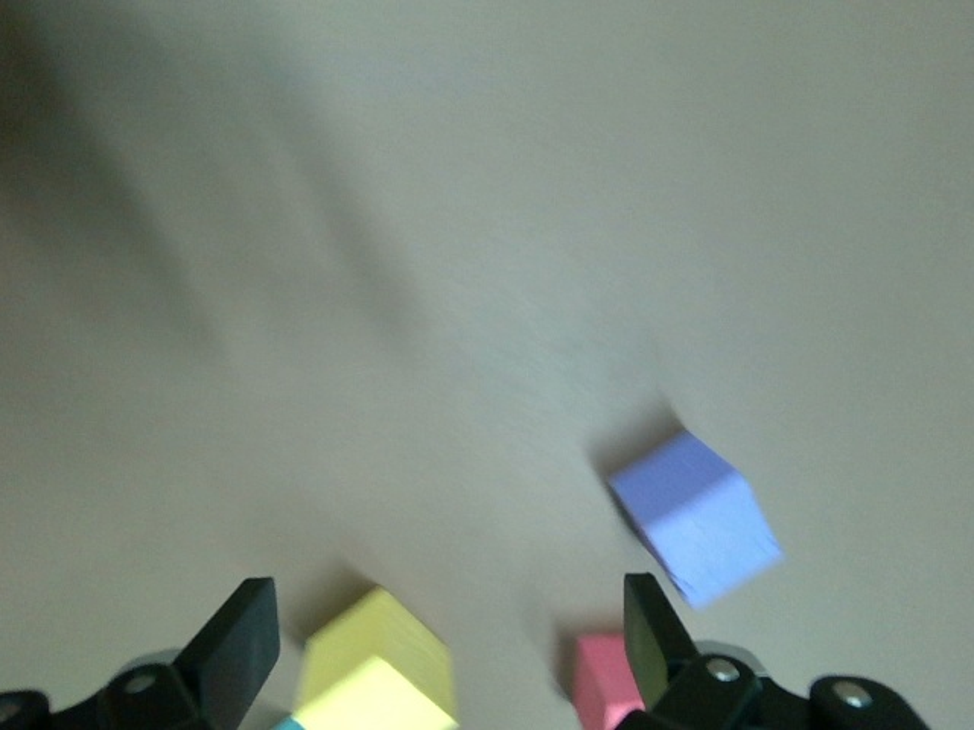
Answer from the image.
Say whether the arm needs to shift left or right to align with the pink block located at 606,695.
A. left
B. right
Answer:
B. right
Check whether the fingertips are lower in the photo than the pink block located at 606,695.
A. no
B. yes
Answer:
A. no
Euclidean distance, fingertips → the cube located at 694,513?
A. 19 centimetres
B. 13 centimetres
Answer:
A. 19 centimetres
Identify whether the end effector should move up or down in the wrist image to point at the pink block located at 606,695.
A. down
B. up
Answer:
A. down
